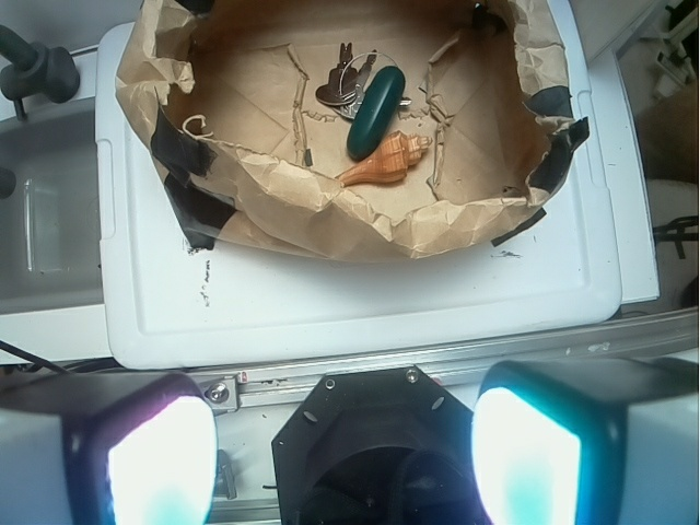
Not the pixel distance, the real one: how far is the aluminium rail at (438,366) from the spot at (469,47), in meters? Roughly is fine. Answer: I'd say 0.26 m.
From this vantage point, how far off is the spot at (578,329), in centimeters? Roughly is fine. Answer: Approximately 28 cm.
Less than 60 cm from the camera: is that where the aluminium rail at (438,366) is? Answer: yes
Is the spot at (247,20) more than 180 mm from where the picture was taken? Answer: yes
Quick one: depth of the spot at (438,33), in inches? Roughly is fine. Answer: 11 in.
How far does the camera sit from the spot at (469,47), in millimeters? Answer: About 284 mm from the camera.
